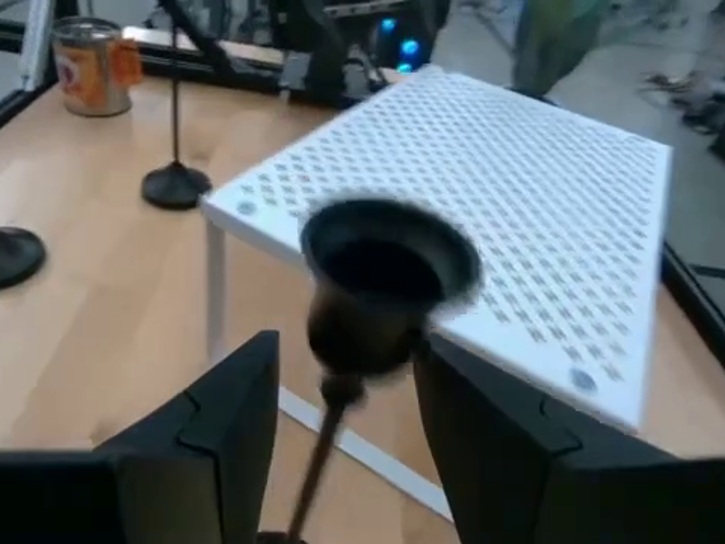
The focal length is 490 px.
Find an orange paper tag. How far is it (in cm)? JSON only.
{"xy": [123, 50], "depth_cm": 54.2}
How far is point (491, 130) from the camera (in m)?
0.37
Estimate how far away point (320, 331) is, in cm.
9.5
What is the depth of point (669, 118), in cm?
330.9
